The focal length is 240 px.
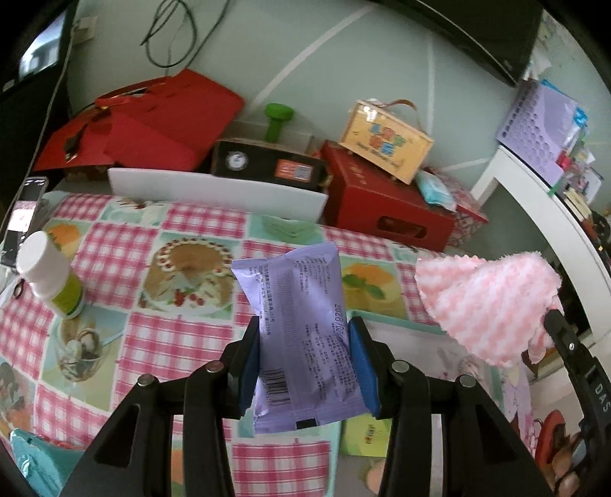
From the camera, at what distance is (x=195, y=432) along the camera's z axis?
0.152ft

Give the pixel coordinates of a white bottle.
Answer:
(50,279)

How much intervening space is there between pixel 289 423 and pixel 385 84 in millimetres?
698

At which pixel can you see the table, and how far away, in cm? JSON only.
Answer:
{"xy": [126, 245], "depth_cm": 24.6}

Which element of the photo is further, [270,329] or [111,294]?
[111,294]

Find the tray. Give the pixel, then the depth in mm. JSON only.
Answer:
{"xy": [397, 325], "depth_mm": 274}

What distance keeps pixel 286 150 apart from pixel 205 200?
155mm

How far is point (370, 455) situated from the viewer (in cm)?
15.9

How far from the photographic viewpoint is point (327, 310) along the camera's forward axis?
11.5 centimetres

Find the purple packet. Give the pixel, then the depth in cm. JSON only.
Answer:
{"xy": [302, 337], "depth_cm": 10.6}

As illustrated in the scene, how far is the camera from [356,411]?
0.09 metres

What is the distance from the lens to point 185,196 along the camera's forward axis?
344 millimetres

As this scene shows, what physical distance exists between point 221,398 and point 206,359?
163 mm

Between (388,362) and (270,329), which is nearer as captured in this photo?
(388,362)

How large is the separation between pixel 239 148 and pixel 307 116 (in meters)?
0.33

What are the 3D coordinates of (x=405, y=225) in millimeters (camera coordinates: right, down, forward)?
(227, -85, 491)

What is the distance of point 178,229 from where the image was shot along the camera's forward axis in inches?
11.32

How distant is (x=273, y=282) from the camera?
0.378 ft

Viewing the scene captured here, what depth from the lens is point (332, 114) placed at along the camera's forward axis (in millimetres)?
535

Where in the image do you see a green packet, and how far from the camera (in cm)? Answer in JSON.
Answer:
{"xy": [365, 436], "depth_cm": 16.9}

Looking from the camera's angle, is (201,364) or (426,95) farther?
(426,95)

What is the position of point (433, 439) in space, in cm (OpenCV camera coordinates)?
(16.0, 21.8, 19.5)
